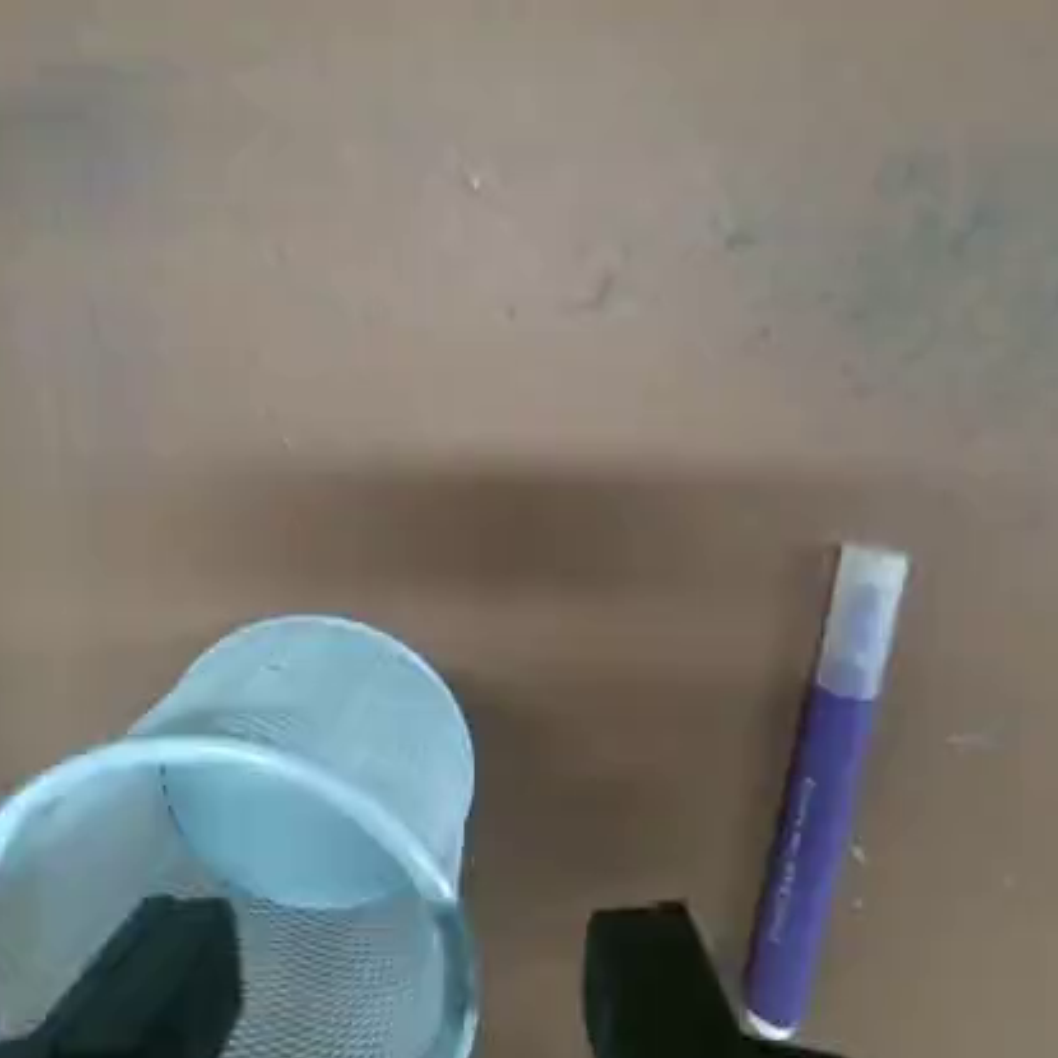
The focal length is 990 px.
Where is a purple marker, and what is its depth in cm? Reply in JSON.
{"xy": [817, 822], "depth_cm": 24.6}
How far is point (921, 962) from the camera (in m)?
0.26
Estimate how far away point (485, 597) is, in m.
0.24
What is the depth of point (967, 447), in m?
0.23
